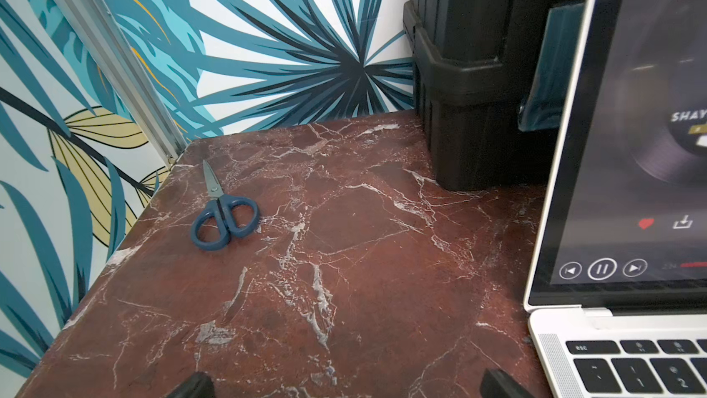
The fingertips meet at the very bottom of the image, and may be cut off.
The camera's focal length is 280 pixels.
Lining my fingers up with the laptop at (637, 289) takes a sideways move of 17.4 centimetres right.
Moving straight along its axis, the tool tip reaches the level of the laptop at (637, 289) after 7.0 centimetres.
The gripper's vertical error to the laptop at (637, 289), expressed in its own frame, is 2.1 centimetres down.
